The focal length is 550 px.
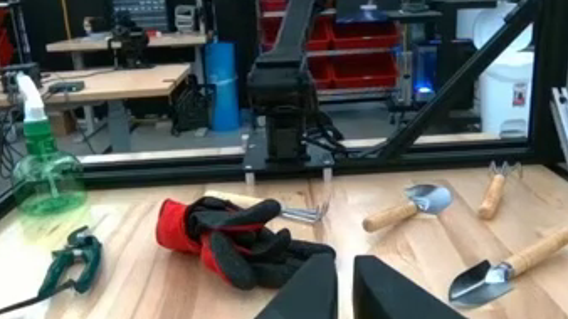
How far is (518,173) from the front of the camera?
73.0 centimetres

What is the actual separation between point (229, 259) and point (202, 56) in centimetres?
423.4

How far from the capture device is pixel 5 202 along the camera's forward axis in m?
0.710

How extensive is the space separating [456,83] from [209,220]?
423 mm

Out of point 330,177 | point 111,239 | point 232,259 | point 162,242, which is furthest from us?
point 330,177

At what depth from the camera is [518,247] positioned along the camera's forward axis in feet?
1.720

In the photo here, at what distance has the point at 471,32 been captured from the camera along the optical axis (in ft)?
13.416

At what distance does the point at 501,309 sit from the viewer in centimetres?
42.3

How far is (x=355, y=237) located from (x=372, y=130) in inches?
148.04

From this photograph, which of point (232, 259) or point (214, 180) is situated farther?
point (214, 180)

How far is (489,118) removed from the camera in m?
3.958

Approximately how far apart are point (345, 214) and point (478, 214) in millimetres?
149

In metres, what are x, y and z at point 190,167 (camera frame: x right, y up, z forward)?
(-0.135, -0.012, 0.794)

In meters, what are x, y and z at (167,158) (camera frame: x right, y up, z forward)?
(-0.177, 0.000, 0.832)

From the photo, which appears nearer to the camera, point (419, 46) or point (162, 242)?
point (162, 242)

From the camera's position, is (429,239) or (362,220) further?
(362,220)

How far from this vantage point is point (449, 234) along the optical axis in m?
0.562

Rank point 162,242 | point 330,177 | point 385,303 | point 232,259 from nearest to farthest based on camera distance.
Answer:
point 385,303 → point 232,259 → point 162,242 → point 330,177

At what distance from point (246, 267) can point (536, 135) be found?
50.3 centimetres

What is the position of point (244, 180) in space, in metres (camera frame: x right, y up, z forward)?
(-0.055, -0.030, 0.761)

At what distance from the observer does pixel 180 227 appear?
52.1 centimetres

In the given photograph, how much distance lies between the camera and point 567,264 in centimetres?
48.6

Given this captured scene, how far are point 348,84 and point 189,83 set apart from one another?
8.399ft
